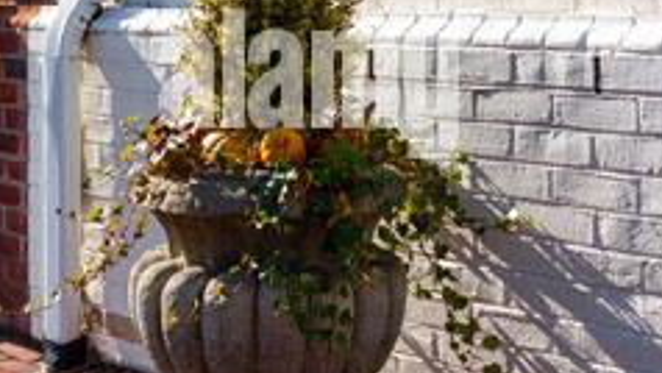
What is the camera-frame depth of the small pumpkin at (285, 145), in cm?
353.3
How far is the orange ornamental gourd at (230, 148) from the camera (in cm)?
361.3
